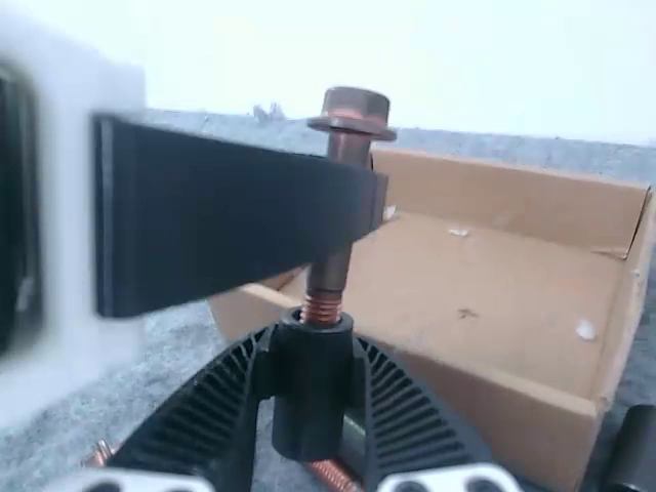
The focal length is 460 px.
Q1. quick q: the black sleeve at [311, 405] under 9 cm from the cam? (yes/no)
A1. No

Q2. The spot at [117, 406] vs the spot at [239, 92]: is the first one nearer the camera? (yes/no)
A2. Yes

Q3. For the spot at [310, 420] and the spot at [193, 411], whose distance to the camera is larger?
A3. The spot at [310, 420]

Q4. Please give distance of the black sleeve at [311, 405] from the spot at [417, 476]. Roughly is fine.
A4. ~4 cm

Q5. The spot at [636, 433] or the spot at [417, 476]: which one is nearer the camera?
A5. The spot at [417, 476]

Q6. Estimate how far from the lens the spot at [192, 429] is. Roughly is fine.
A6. ~9 cm

